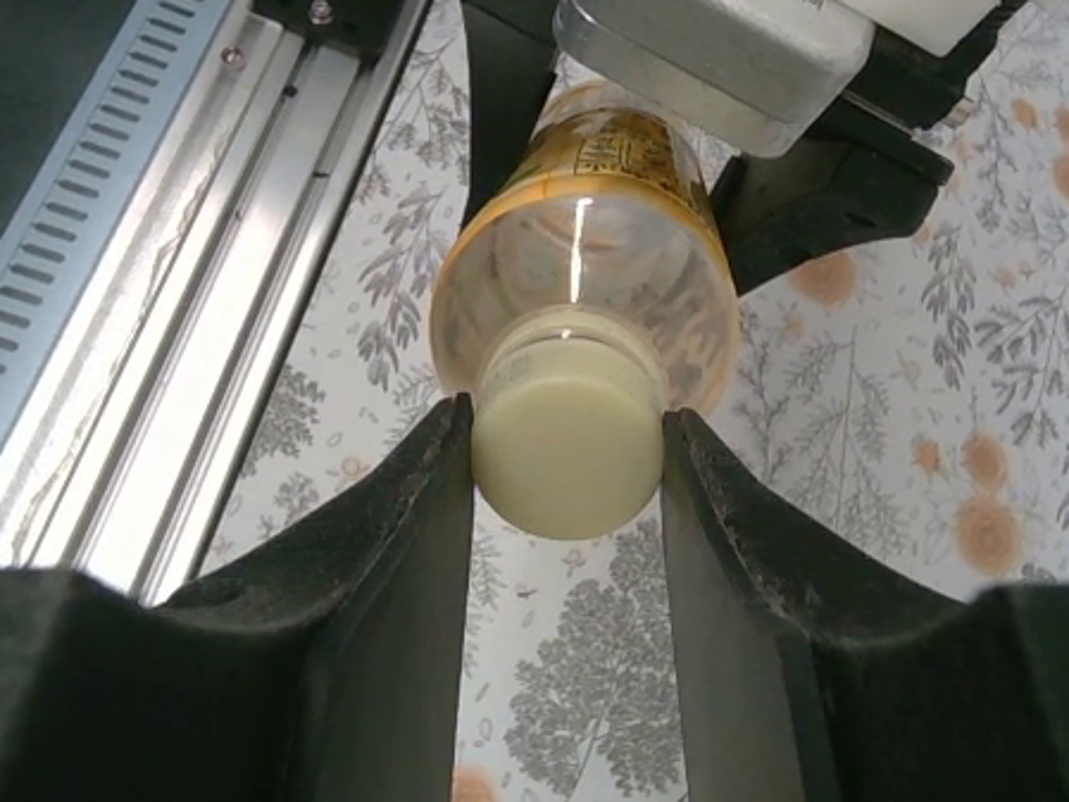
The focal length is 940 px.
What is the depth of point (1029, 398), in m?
0.549
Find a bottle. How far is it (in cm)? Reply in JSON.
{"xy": [584, 317], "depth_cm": 15.6}
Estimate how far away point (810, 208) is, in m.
0.204
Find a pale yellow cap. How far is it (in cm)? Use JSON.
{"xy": [572, 384], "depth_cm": 14.0}
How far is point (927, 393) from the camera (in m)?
0.528
